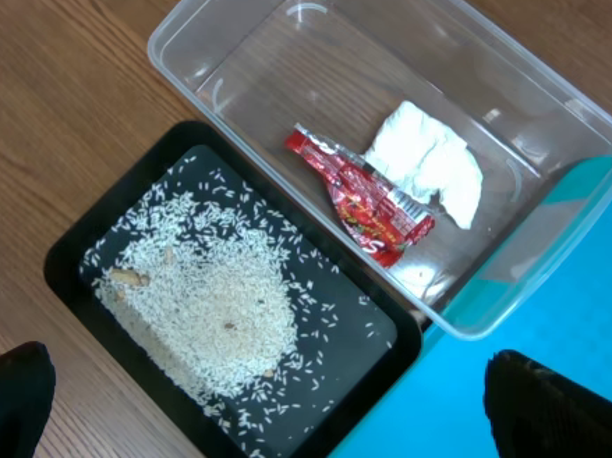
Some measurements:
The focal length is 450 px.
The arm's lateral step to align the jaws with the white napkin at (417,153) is 119 mm to the right.
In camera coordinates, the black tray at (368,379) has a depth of 379 mm.
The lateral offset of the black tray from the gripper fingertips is 81 mm to the right.
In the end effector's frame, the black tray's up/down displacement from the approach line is 223 mm down.
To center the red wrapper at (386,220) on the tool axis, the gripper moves 92 mm to the right and 96 mm down.
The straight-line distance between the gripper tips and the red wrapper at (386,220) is 284 mm.
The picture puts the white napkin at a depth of 372 mm.
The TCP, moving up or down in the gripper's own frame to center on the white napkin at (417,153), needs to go 50 mm down.
